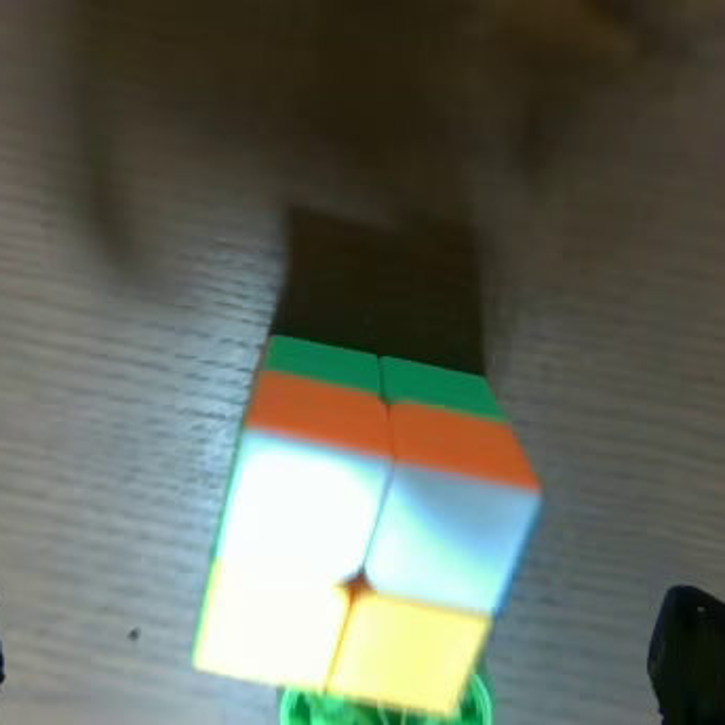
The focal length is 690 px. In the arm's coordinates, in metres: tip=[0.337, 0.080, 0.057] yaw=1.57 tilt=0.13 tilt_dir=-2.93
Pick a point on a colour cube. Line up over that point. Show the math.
Colour cube: at (382, 496)
Where the gripper would land: (313, 551)
Gap right in the image ~ 0.011 m
Gap up in the image ~ 0.010 m
Image right, in the arm's axes = (cos(yaw), sin(yaw)) = (cos(1.57), sin(1.57)) = (0.001, 1.000)
Image up, in the arm's axes = (-sin(yaw), cos(yaw)) = (-1.000, 0.001)
Move = gap right * image right + gap up * image up = 0.011 * (0.001, 1.000) + 0.010 * (-1.000, 0.001) = (-0.010, 0.011) m
Goal = tip + move = (0.337, 0.080) + (-0.010, 0.011) = (0.327, 0.091) m
Length of the move = sqrt((-0.010)**2 + 0.011**2) = 0.015 m
Lined up to begin with (within 0.02 m)? 0.015 < 0.02, so yes
